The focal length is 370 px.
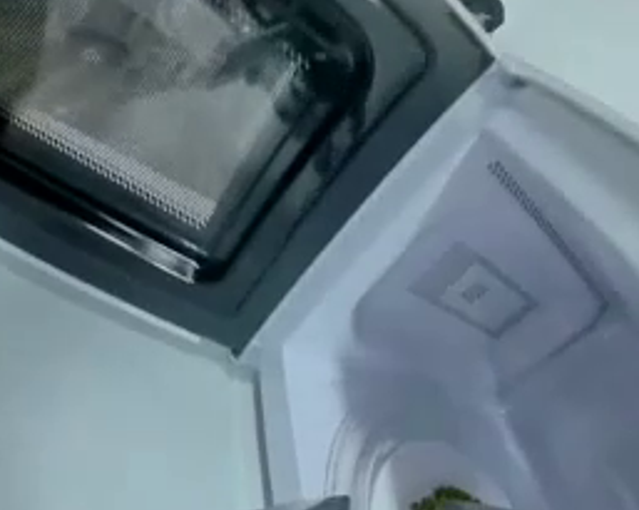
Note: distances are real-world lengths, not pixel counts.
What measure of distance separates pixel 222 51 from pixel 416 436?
0.262 m

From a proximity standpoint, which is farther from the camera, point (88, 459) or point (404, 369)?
point (404, 369)

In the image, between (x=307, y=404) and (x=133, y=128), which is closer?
(x=133, y=128)

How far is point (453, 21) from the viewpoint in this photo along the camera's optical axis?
15.2cm

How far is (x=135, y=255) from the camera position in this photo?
219 millimetres

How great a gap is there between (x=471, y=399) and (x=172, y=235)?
11.48 inches

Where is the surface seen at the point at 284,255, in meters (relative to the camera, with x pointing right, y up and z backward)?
(-0.020, 0.000, -0.220)

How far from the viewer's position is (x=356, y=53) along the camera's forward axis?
16.7 centimetres

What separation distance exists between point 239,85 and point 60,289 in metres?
0.167

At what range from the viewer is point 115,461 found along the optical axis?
0.580ft

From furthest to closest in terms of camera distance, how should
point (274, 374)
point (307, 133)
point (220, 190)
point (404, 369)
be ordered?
point (404, 369)
point (274, 374)
point (220, 190)
point (307, 133)

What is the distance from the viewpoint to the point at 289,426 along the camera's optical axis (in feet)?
0.668

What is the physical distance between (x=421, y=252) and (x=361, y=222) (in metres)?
0.048

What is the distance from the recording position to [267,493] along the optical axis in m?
0.207

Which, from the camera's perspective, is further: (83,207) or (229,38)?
(83,207)

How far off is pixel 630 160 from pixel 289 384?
20.9 cm

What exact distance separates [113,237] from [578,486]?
0.410m

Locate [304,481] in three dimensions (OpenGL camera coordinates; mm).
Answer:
(-12, -116, -175)

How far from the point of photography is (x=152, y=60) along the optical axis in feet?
0.591

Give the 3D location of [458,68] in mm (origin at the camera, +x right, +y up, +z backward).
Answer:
(61, 89, -162)

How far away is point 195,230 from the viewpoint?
22.5cm

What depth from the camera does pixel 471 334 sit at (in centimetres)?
31.6

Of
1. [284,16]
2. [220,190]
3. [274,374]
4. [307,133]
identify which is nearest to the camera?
[284,16]
